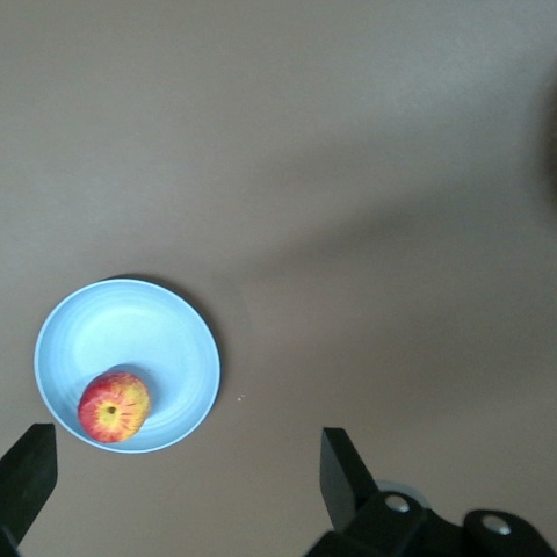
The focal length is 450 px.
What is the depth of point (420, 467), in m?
0.525
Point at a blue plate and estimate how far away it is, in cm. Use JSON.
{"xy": [125, 324], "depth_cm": 49.3}
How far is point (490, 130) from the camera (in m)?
0.447
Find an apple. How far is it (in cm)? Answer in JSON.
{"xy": [115, 400], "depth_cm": 45.1}
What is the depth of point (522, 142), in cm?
44.9
